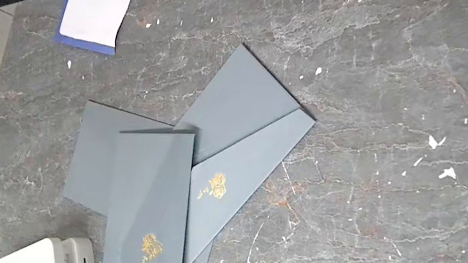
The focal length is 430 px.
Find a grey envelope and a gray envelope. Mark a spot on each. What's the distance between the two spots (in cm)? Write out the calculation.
Grey envelope: at (144, 237), depth ≈ 44.0 cm
Gray envelope: at (230, 176), depth ≈ 40.4 cm
Gap across the image ≈ 10.7 cm
Depth gap = 44.0 - 40.4 = 3.6 cm
Total distance = √(gap across the image² + depth gap²) = √(10.7² + 3.6²) = 11.3 cm
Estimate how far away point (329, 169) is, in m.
0.36
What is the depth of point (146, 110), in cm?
47.2
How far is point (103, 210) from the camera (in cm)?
47.7
